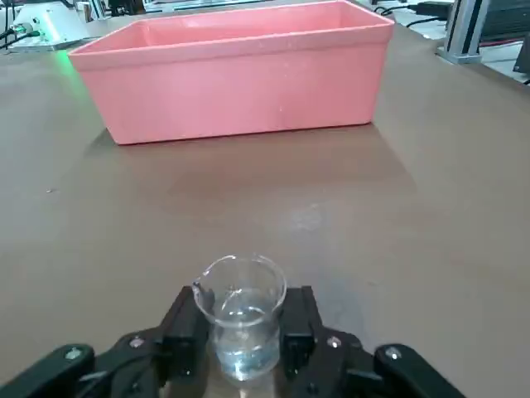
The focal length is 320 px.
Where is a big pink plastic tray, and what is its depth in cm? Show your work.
Location: (299, 65)
Opposite edges: (86, 84), (383, 59)
Apparent size = √((383 − 86)² + (84 − 59)²) = 298 px
Physical size ≈ 30.0 cm
Distance = focal length × physical size ÷ apparent size = 320 × 30.0 ÷ 298 = 32.2 cm
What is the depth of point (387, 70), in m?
0.530
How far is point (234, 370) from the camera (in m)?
0.141
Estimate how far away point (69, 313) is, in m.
0.191
